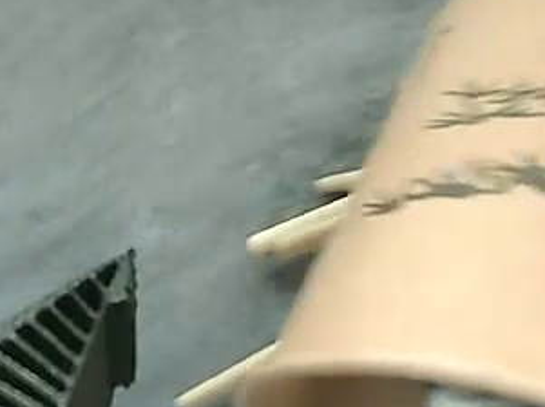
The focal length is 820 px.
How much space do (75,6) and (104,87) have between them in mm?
48

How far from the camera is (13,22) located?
30.6cm

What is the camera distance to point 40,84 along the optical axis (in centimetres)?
28.1

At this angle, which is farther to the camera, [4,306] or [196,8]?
[196,8]

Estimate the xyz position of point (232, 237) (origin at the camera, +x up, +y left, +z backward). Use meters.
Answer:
(-0.009, 0.011, -0.218)

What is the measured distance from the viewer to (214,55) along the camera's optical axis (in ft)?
0.827

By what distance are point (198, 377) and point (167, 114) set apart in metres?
0.084

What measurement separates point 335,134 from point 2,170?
11.7cm

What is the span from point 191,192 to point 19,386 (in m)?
0.132

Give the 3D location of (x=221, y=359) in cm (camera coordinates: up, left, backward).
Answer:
(-3.8, 1.3, -20.3)

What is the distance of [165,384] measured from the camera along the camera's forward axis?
0.673 ft

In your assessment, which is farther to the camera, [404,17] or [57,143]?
[57,143]

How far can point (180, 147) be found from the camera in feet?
0.787

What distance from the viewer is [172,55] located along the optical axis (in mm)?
260

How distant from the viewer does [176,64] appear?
25.8 cm

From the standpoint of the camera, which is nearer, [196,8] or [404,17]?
[404,17]

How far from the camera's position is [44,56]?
0.941 ft

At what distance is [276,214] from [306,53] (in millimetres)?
52

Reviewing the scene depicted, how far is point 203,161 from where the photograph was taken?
234mm

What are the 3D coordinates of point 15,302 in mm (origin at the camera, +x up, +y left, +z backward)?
(-30, 76, -237)

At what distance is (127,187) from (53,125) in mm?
46
